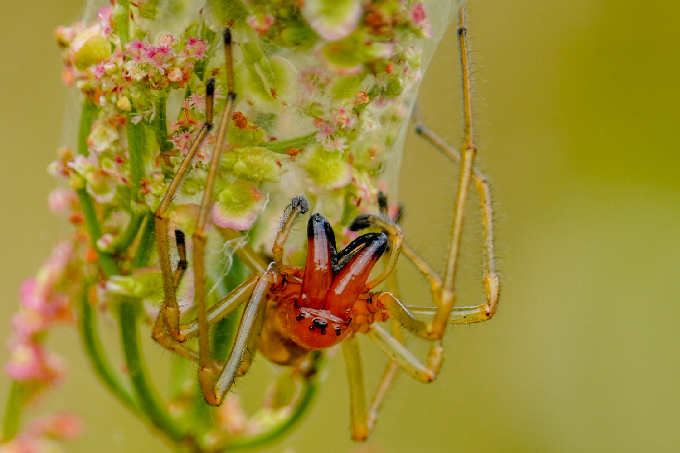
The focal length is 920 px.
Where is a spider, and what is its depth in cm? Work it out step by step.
Location: (322, 280)
Opposite edges: (159, 314), (492, 253)
Span in the image = √((492 − 159)² + (314 − 253)²) = 339 px
Physical span ≈ 2.0 cm
Distance = focal length × physical span ÷ span in the image = 920 × 2.0 ÷ 339 = 5.4 cm
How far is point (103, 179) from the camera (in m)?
0.05
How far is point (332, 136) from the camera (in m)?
0.05
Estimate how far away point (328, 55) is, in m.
0.04
